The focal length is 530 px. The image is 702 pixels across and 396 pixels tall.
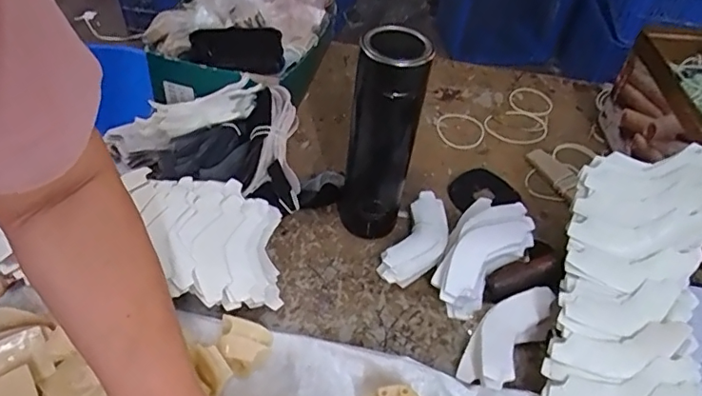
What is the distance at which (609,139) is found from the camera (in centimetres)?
73.1

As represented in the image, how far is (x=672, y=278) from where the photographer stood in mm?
502

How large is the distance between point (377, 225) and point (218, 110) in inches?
8.75

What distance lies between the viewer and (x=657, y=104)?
1.994 ft

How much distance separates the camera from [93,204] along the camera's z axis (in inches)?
12.62

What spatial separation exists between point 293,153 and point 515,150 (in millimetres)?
298

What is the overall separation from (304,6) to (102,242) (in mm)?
474

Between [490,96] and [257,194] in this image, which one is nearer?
[257,194]

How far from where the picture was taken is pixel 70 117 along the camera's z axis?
0.959 ft

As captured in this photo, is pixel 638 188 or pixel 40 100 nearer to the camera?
pixel 40 100

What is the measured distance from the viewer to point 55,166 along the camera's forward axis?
28.7 centimetres

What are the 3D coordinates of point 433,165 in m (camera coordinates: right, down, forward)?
(0.105, -0.042, 0.681)

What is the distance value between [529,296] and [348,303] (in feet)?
0.583

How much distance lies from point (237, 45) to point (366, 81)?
231mm

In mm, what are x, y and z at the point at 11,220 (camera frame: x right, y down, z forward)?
(-205, 14, 322)

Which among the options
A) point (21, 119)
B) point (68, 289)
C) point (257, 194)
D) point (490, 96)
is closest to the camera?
point (21, 119)

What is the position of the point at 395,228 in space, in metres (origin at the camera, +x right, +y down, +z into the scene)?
(0.050, 0.035, 0.604)

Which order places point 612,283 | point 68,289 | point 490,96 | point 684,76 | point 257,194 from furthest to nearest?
point 490,96, point 684,76, point 257,194, point 612,283, point 68,289

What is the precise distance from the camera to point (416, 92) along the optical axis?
0.476m

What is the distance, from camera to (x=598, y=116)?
0.762 meters

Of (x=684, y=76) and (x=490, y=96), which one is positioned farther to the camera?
(x=490, y=96)

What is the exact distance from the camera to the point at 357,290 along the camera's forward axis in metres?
0.545

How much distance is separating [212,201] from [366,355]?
8.69 inches
